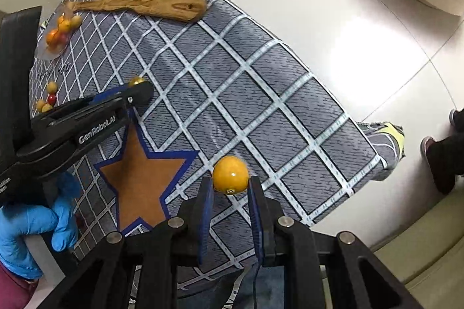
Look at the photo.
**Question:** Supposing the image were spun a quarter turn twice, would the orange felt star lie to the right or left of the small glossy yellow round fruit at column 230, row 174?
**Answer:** right

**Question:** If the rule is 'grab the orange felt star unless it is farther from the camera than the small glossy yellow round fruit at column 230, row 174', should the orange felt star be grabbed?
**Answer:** no

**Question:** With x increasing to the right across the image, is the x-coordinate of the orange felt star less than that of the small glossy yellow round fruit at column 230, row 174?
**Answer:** yes

